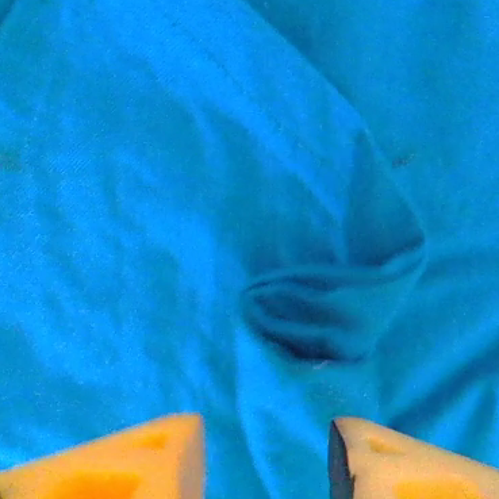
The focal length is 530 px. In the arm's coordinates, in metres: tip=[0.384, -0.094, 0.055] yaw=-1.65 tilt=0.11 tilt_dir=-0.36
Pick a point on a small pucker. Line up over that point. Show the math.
Small pucker: pixel (330, 306)
Where the gripper would land: (258, 346)
Error right in the image: about 0.017 m
Error up in the image: about 0.009 m
Image right, in the arm's axes = (cos(yaw), sin(yaw)) = (cos(-1.65), sin(-1.65)) = (-0.079, -0.997)
Image up, in the arm's axes = (-sin(yaw), cos(yaw)) = (0.997, -0.079)
Move = error right * image right + error up * image up = 0.017 * (-0.079, -0.997) + 0.009 * (0.997, -0.079) = (0.008, -0.018) m
New position = tip + move = (0.384, -0.094) + (0.008, -0.018) = (0.392, -0.112) m
Distance to move = sqrt(0.008^2 + (-0.018)^2) = 0.01970 m
Lined up already (within 0.02 m)? 0.01970 < 0.02, so yes
